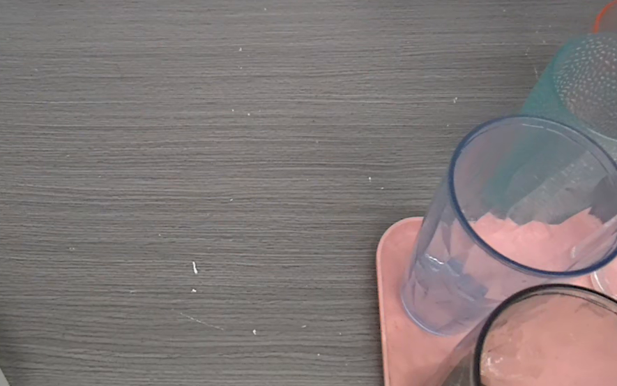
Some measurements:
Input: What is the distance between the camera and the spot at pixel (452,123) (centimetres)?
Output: approx. 44.7 cm
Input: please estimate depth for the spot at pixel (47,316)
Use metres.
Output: approx. 0.324 m
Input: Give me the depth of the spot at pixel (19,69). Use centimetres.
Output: approx. 43.6 cm
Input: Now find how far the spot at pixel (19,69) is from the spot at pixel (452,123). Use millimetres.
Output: approx. 405 mm
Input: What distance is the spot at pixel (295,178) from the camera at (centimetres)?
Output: approx. 40.4 cm
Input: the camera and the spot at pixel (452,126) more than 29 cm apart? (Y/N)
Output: Y
